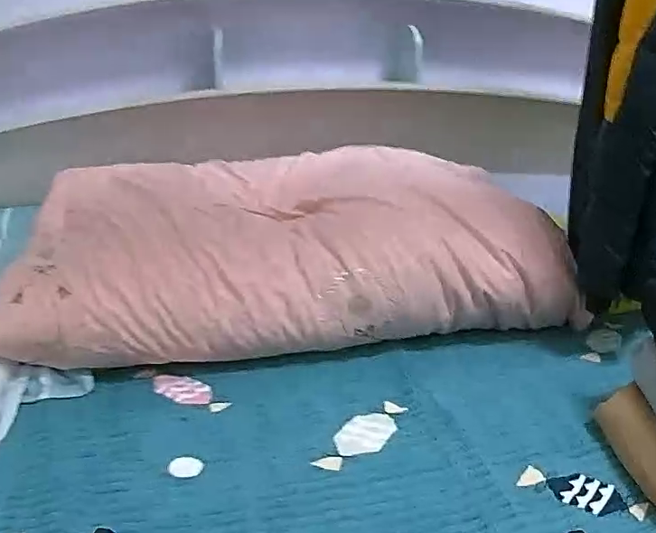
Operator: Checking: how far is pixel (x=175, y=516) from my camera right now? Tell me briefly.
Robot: Approximately 565mm.
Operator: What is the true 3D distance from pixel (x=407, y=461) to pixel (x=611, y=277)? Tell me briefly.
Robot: Best guess: 451mm.
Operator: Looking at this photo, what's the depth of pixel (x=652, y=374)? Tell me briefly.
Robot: 614mm.
